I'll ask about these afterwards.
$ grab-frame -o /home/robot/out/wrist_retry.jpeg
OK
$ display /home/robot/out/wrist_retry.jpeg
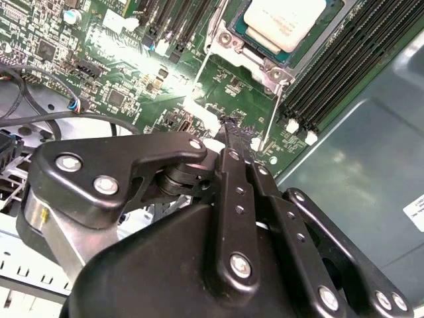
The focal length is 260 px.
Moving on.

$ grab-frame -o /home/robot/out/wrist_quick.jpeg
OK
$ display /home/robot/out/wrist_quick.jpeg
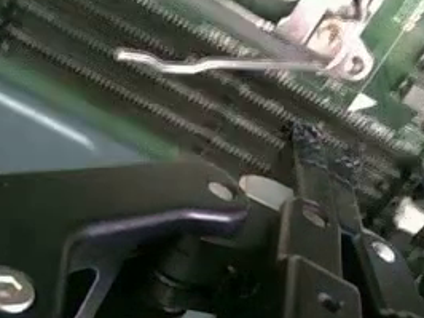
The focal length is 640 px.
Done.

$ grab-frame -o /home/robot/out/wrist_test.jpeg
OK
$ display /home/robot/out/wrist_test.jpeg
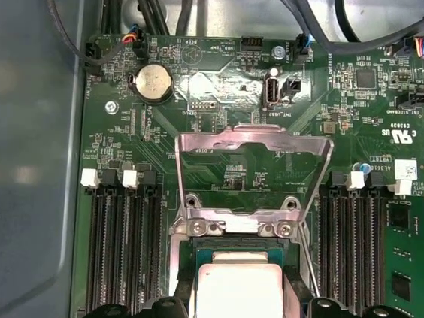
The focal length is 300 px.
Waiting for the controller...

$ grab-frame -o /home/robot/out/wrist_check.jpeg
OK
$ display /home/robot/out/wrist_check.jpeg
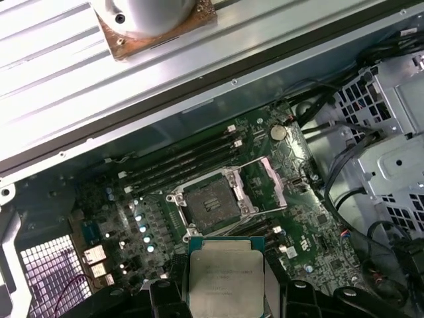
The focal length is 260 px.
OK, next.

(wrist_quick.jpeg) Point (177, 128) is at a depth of two hundred thirteen millimetres.
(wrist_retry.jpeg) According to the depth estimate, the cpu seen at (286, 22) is one hundred seventy-four millimetres from the camera.
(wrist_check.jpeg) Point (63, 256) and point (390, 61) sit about three hundred ninety-three millimetres from each other.
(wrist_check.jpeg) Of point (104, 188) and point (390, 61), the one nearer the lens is point (390, 61).
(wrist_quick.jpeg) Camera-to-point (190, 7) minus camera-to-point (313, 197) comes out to sixty-two millimetres.
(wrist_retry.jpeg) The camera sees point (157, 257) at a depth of sixty-two millimetres.
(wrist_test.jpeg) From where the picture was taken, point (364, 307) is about one hundred fifty-six millimetres away.
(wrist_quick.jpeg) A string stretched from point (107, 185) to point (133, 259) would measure fifteen millimetres.
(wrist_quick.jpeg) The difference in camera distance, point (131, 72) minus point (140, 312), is ninety-nine millimetres.
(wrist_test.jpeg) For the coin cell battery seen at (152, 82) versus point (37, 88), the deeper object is the coin cell battery seen at (152, 82).
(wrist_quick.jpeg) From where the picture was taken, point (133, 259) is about one hundred eight millimetres away.
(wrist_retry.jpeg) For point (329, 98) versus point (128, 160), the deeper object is point (329, 98).
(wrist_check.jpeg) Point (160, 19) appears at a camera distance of three hundred thirty-eight millimetres.
